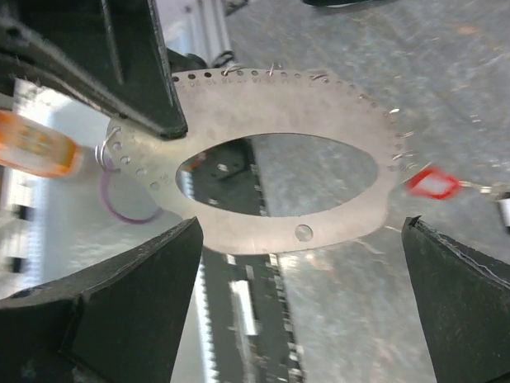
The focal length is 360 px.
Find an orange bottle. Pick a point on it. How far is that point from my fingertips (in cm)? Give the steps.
Where the fingertips would meet: at (301, 226), depth: about 15.0 cm
Orange bottle: at (2, 137), depth: about 57.5 cm
Ahead = object depth - fingertip depth = 57.5 - 15.0 = 42.5 cm
Right of the fingertips: about -49.2 cm
Down from the fingertips: about -9.6 cm
Distance = sqrt(ahead^2 + right^2 + down^2) = sqrt(42.5^2 + (-49.2)^2 + (-9.6)^2) = 65.7 cm
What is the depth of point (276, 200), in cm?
49.8
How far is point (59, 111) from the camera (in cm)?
78.1
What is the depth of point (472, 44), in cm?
45.6
